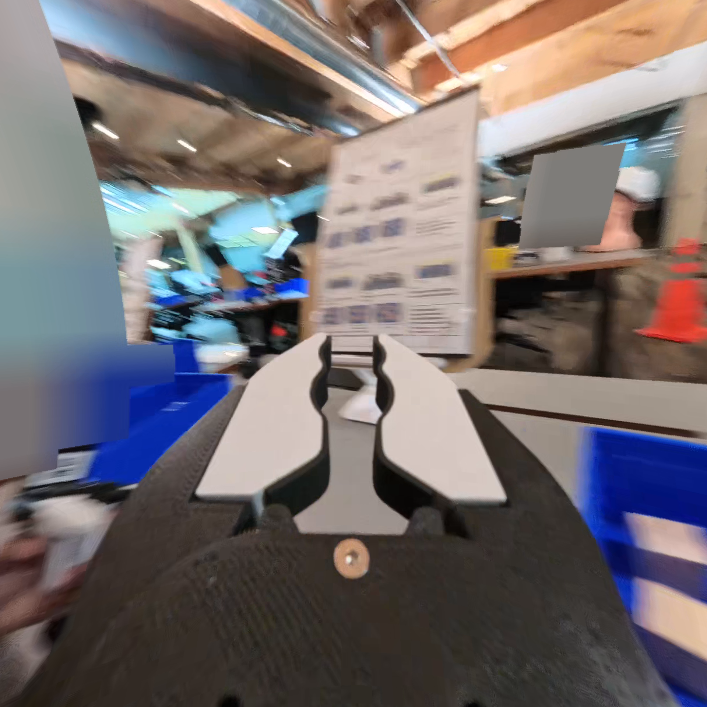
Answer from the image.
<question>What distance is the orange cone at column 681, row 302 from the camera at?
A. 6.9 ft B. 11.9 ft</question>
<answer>A</answer>
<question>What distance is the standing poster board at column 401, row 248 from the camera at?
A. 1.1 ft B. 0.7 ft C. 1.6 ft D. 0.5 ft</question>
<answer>C</answer>
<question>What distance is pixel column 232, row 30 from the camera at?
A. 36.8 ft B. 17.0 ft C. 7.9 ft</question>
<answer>C</answer>
